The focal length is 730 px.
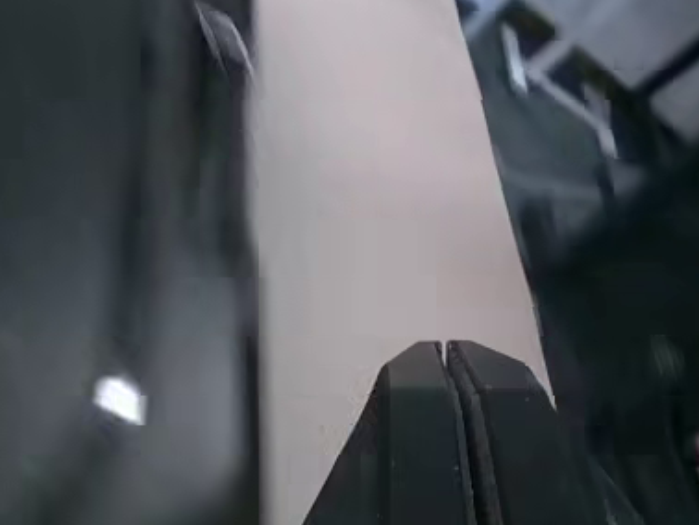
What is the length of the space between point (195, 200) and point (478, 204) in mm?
123

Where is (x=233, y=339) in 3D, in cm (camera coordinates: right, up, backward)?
(-2.5, -1.7, -15.9)

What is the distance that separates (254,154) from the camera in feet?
0.640

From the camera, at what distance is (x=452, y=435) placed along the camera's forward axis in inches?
2.68

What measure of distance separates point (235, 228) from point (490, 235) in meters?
0.113

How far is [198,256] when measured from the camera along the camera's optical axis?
0.163 meters

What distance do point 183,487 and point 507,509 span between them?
0.089m

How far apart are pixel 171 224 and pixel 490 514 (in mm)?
117

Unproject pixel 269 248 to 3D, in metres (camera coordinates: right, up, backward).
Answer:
(-0.020, 0.003, -0.182)

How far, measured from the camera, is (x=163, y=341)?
14.7cm

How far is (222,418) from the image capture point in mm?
148

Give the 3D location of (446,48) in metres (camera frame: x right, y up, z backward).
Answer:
(0.040, 0.088, -0.307)

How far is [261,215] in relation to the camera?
0.186 m

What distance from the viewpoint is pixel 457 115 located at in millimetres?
285

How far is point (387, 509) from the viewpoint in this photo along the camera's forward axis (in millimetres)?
60

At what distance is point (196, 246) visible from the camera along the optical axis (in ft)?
0.538
